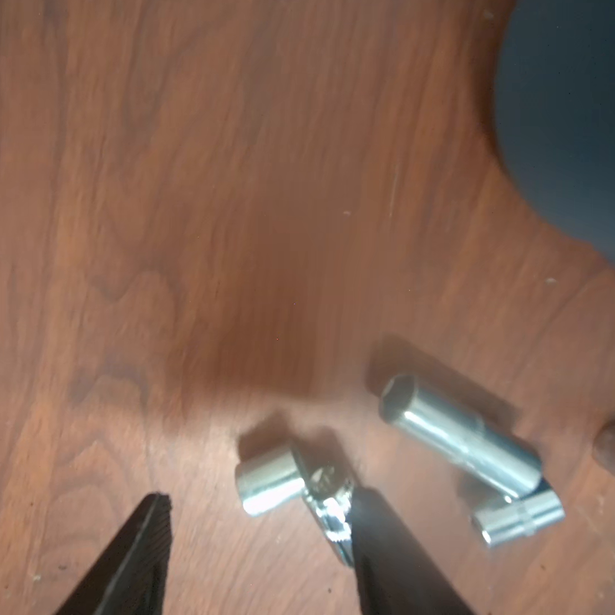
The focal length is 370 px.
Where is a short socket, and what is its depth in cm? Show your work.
Position in the image: (268, 483)
Edge pixels: (238, 494), (303, 467)
Size in the image = sqrt((303 - 238)^2 + (494 - 467)^2) = 70 px
Real size ≈ 2.1 cm
Distance from the camera = focal length * real size / size in the image = 370 * 2.1 / 70 = 11.1 cm
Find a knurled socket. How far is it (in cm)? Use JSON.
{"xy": [328, 503], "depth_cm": 11.3}
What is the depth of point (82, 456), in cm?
12.5
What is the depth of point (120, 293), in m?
0.115
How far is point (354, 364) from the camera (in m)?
0.121
